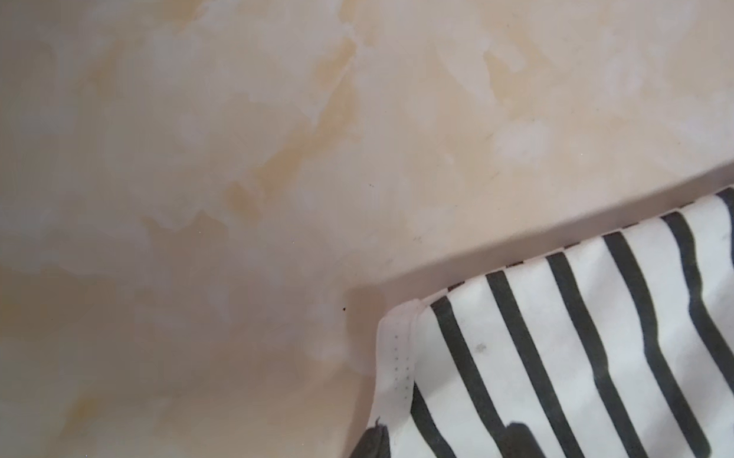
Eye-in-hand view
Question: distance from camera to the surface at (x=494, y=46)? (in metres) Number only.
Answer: 0.11

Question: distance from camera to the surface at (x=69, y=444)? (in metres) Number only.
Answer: 0.15

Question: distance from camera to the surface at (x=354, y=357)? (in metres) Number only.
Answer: 0.13

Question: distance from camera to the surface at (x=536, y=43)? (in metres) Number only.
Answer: 0.11

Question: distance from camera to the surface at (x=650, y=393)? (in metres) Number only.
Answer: 0.11

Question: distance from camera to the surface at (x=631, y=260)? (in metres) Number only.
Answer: 0.11

